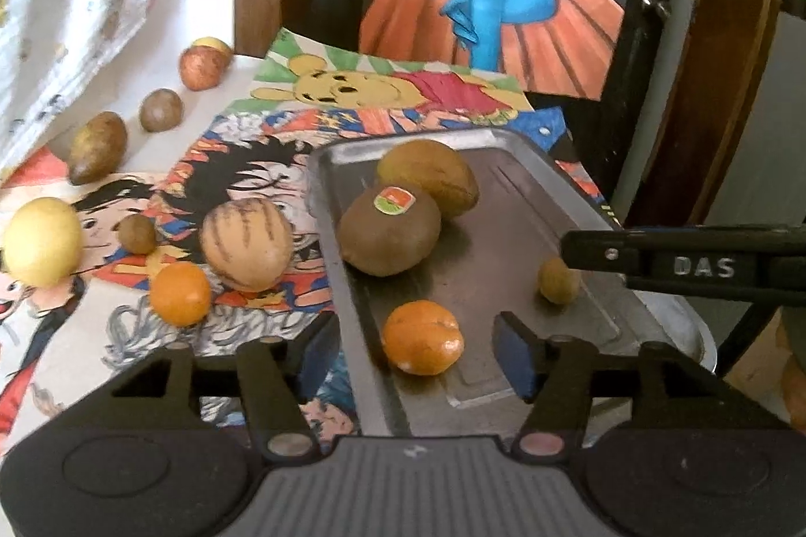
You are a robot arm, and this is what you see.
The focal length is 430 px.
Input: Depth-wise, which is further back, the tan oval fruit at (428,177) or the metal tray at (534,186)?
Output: metal tray
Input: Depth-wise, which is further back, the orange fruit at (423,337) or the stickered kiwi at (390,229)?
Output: stickered kiwi
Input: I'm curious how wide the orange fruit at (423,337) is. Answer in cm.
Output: 3.7
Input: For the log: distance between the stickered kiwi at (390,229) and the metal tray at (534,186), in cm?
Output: 16.6
